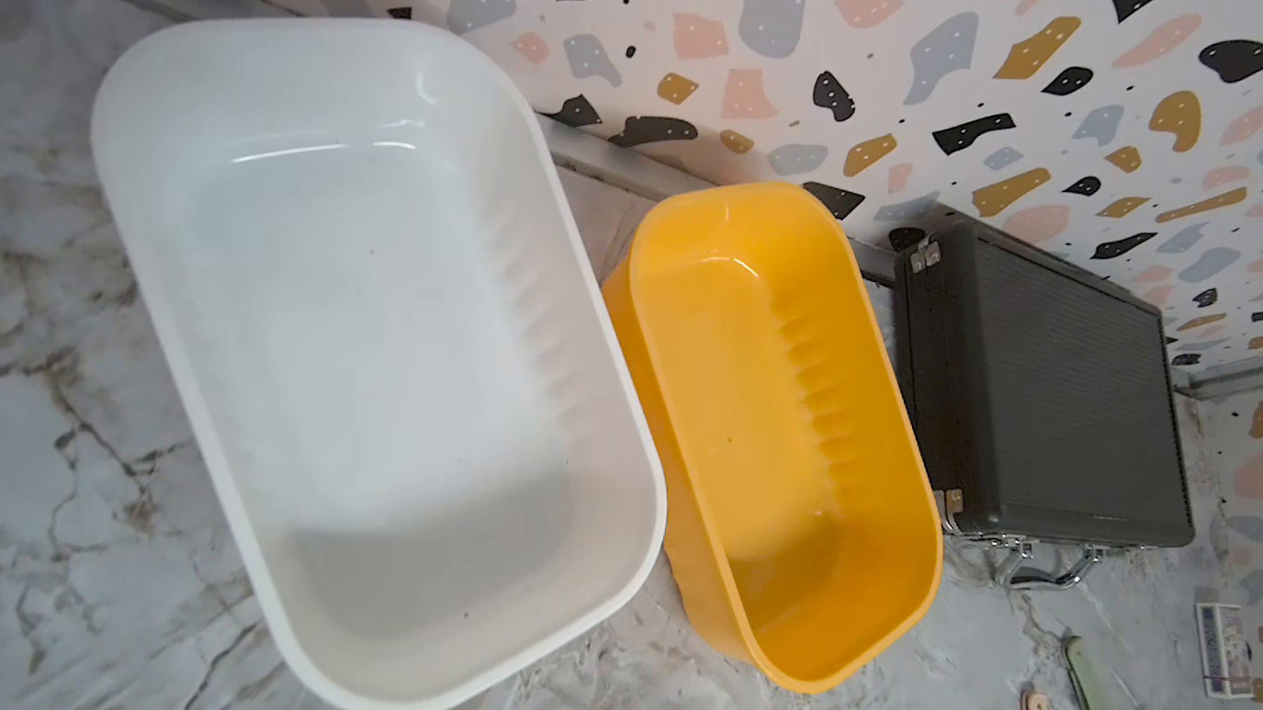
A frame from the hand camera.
Moving the white tub seen at x=335, y=198 horizontally to reach the yellow tub seen at x=806, y=554: right or left?
Right
Starting from the yellow tub seen at x=806, y=554, which way in the image do you go to reach the white tub seen at x=335, y=198: up or down?
Up
Does the white tub seen at x=335, y=198 measure less than 3 in in width? True or false?
False
